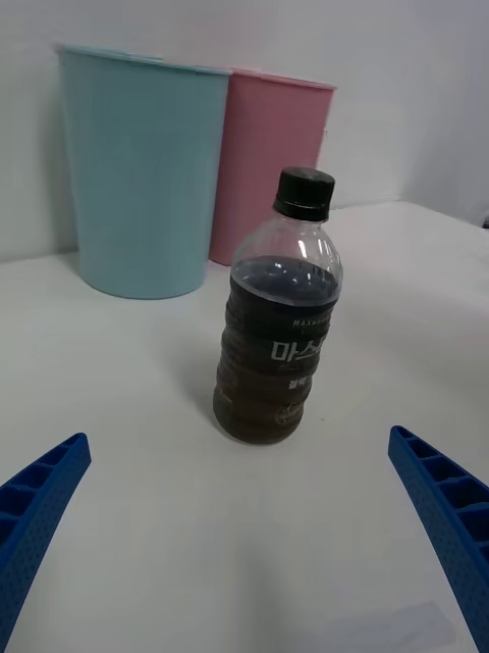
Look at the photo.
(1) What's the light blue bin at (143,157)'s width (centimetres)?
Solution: 14.1
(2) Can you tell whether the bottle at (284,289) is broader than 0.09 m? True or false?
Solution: False
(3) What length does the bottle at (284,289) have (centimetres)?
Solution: 18.3
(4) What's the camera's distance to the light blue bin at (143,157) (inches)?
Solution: 14.0
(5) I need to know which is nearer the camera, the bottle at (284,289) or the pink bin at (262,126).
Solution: bottle
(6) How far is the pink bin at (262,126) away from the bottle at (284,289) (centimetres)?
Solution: 28.9
